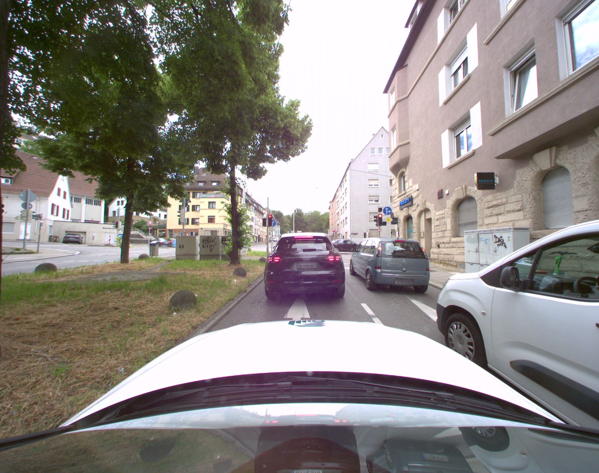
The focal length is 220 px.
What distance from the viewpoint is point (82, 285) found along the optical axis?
515 centimetres

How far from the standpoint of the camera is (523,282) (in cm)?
216

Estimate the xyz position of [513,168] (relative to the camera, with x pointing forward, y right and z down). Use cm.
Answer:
(743, 695, -218)

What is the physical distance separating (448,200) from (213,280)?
1101 centimetres

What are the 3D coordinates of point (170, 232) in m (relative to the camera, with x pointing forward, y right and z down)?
(51.70, -30.69, -0.64)

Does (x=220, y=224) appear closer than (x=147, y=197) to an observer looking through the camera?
No

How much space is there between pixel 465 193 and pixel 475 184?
1693 millimetres

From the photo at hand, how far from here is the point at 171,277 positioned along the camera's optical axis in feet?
21.6

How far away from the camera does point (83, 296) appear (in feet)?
14.3

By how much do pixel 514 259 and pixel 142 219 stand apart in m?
75.5

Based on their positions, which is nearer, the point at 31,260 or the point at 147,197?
the point at 147,197

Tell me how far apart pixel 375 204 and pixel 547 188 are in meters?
30.0

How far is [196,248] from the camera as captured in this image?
1266cm

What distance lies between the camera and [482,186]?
8.01 metres

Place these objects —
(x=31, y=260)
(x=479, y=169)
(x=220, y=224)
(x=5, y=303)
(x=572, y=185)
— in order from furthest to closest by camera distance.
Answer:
1. (x=220, y=224)
2. (x=31, y=260)
3. (x=479, y=169)
4. (x=572, y=185)
5. (x=5, y=303)

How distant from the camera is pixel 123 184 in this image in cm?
891

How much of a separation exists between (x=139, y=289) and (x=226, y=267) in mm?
4386

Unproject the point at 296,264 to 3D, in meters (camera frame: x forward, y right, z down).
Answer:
(5.02, -0.17, 0.66)

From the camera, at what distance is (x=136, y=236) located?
4408 cm

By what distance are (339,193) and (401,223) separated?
35362mm

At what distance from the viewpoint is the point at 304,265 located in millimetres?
4967

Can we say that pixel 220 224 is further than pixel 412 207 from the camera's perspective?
Yes

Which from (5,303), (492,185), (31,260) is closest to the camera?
(5,303)
